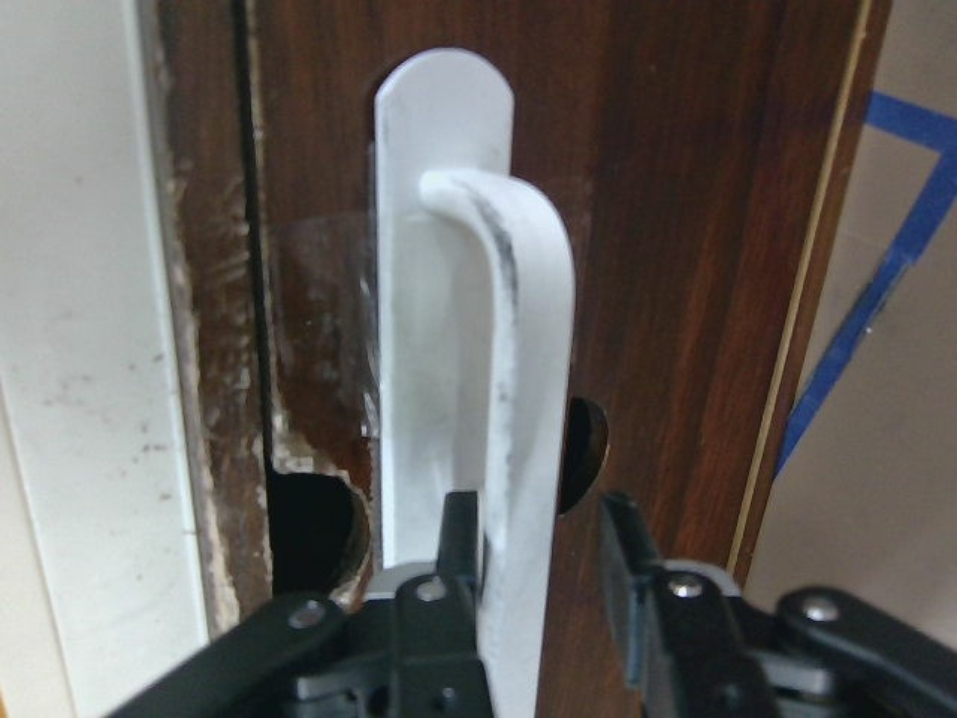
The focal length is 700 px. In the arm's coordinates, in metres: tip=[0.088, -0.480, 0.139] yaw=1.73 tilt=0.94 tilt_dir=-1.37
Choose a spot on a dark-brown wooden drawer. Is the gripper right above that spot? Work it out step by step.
Dark-brown wooden drawer: pixel (688, 223)
Spot straight below the gripper: (859, 408)
Offset right in the picture: about -0.013 m
Offset up in the picture: about 0.065 m
Picture right, in the arm's axes = (cos(yaw), sin(yaw)) = (cos(1.73), sin(1.73)) = (-0.159, 0.987)
Picture up, in the arm's axes = (-sin(yaw), cos(yaw)) = (-0.987, -0.159)
Move = offset right * picture right + offset up * picture up = -0.013 * (-0.159, 0.987) + 0.065 * (-0.987, -0.159) = (-0.062, -0.023) m
Goal = tip + move = (0.088, -0.480) + (-0.062, -0.023) = (0.026, -0.503) m
Distance to move = sqrt((-0.062)^2 + (-0.023)^2) = 0.066 m
Lined up (within 0.02 m)? 0.066 >= 0.02, so no
